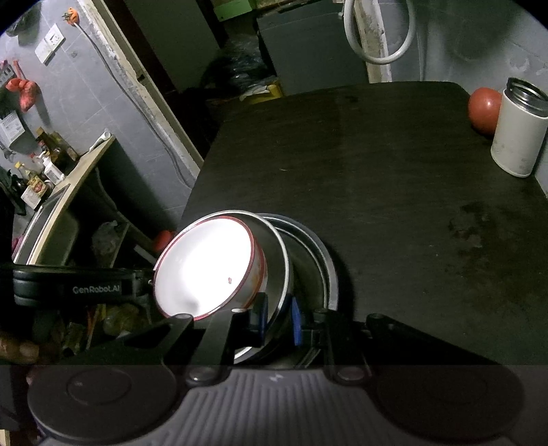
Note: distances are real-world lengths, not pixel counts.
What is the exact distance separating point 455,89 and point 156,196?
117.4cm

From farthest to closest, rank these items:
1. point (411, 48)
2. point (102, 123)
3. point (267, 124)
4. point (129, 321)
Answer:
point (129, 321) → point (102, 123) → point (411, 48) → point (267, 124)

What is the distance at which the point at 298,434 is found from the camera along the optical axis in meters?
0.036

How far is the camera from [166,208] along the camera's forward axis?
1.147m

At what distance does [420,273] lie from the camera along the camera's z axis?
0.189m

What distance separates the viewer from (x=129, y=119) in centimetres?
72.7

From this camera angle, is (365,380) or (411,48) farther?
(411,48)

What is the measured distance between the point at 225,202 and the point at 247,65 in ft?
4.729

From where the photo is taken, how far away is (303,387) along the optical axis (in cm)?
4.9

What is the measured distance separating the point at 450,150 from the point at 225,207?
295 mm

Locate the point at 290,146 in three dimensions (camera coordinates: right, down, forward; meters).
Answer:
(0.019, -0.129, 0.341)

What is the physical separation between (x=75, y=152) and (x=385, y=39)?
1.256 m

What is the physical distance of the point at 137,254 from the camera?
1.163 metres

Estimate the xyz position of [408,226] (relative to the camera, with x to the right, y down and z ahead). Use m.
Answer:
(0.124, -0.010, 0.216)

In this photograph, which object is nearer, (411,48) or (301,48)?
(411,48)

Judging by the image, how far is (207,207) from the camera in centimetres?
32.2

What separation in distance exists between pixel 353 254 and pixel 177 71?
5.680 feet

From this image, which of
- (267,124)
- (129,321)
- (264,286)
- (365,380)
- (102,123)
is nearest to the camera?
(365,380)

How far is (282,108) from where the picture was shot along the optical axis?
0.419 m

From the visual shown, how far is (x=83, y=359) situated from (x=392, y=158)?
319 mm

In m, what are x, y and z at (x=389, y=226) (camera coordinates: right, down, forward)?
(0.107, -0.011, 0.223)

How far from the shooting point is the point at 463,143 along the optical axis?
0.811ft
